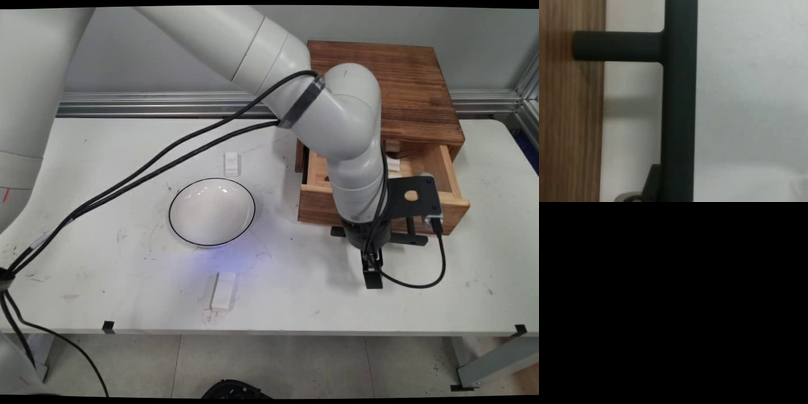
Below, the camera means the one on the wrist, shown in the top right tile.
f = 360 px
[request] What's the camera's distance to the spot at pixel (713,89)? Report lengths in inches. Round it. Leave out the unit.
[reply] 9
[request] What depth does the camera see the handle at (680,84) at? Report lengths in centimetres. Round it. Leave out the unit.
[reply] 13
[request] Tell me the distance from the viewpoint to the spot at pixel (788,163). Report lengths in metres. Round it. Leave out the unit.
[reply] 0.22
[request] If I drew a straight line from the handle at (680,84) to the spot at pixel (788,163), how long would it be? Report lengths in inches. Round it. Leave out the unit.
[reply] 5
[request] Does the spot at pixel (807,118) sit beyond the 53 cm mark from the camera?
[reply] no
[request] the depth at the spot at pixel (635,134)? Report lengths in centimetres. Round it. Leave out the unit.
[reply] 23
